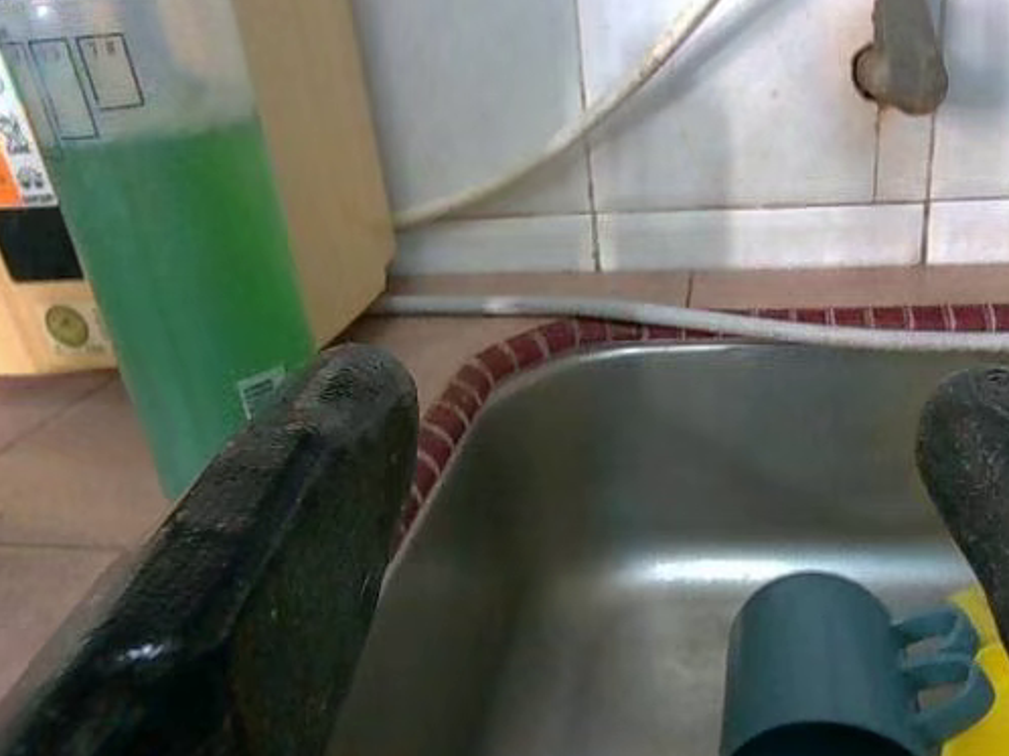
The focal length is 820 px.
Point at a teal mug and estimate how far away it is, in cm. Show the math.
Pixel: (835, 708)
Edge pixels: (724, 697), (993, 697)
Size in the image = 993 - 724 = 269 px
True size: about 10.2 cm
Depth = focal length * true size / size in the image = 820 * 10.2 / 269 = 31.1 cm
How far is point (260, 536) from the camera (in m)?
0.063
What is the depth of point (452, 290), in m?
0.481
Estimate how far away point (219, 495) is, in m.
0.067
